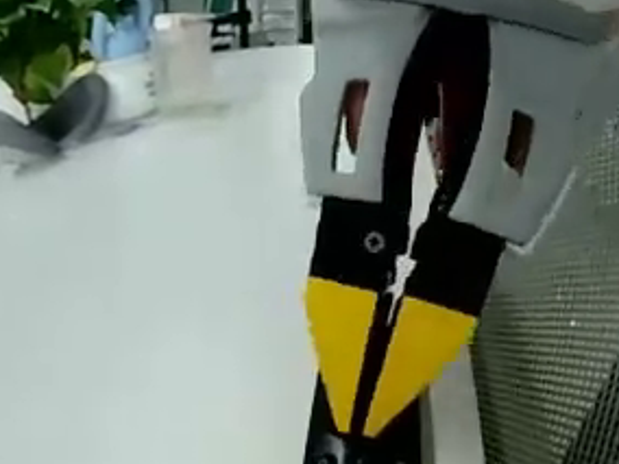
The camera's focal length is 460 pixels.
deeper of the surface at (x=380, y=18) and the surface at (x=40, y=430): The surface at (x=40, y=430)
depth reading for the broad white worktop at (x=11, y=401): 6.8 inches
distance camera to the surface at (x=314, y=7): 4.7 inches
